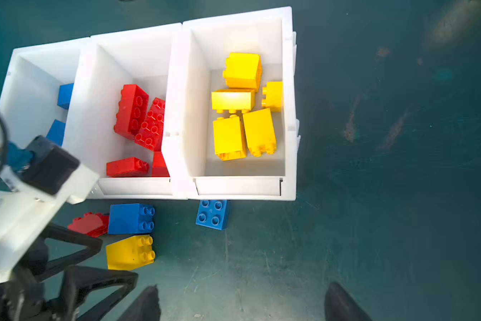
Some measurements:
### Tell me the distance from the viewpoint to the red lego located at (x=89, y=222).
0.290 m

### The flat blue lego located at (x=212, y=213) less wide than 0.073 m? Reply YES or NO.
YES

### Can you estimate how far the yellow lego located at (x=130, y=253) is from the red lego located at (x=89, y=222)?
0.066 m

